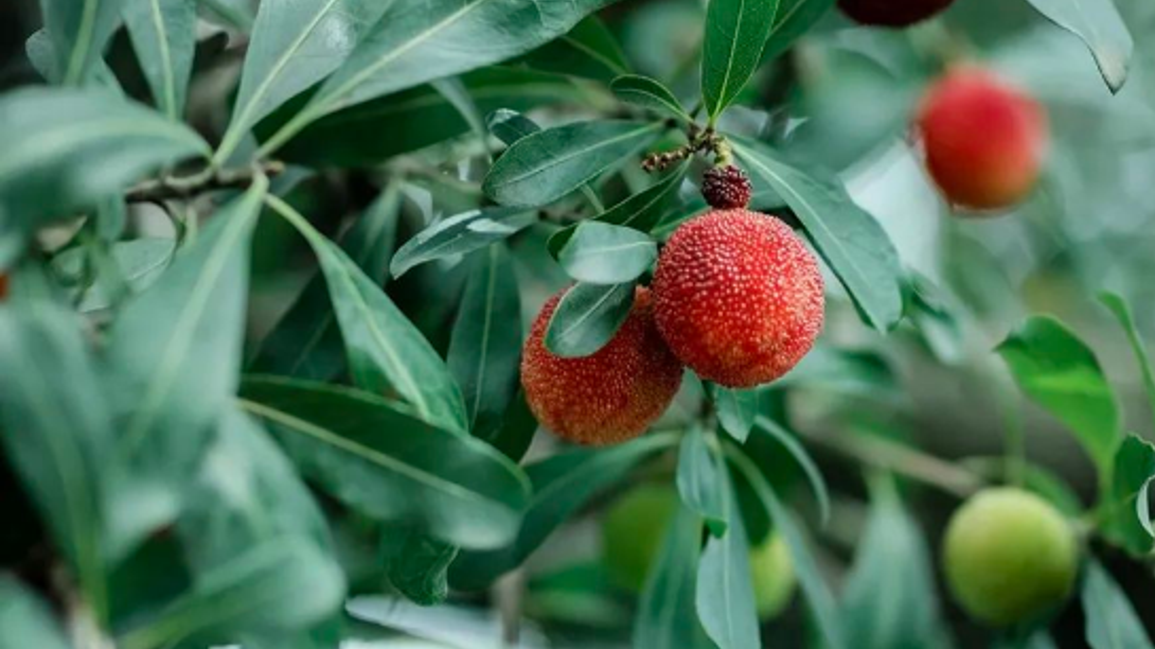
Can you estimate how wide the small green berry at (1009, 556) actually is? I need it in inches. Around 0.9 inches.
